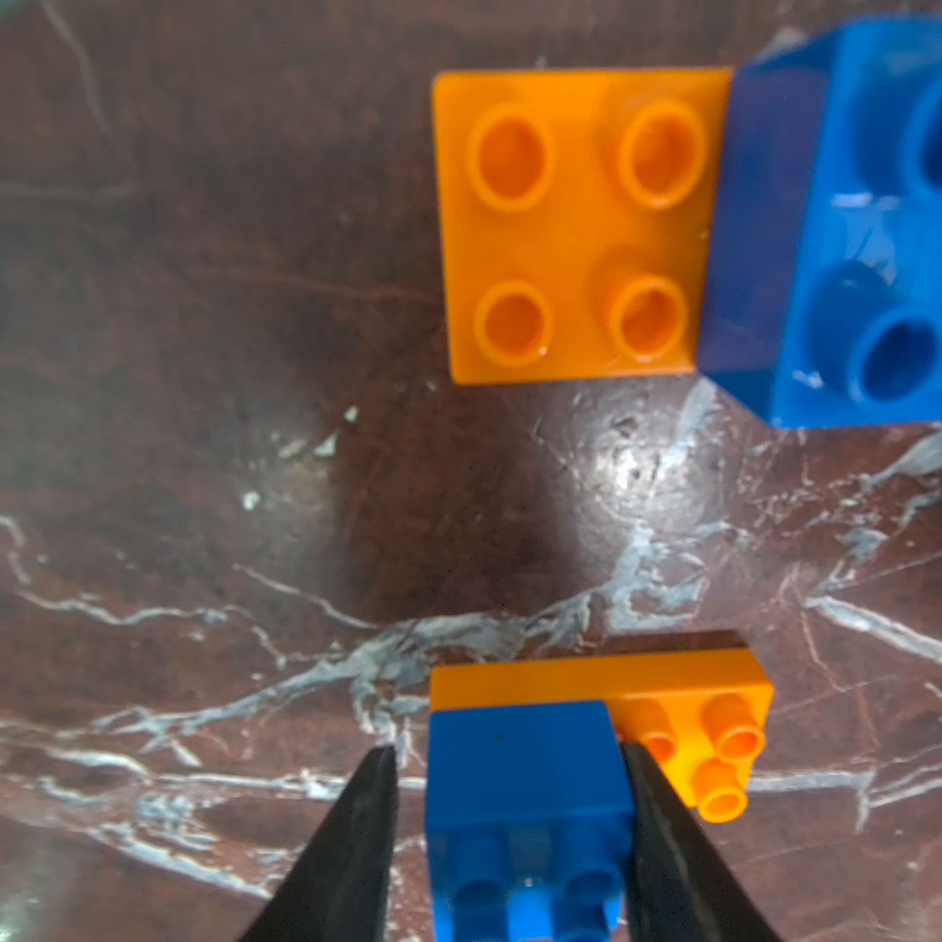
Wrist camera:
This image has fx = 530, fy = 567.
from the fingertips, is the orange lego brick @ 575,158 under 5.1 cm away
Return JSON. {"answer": false}
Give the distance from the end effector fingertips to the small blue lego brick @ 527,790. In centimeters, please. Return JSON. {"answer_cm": 1.6}
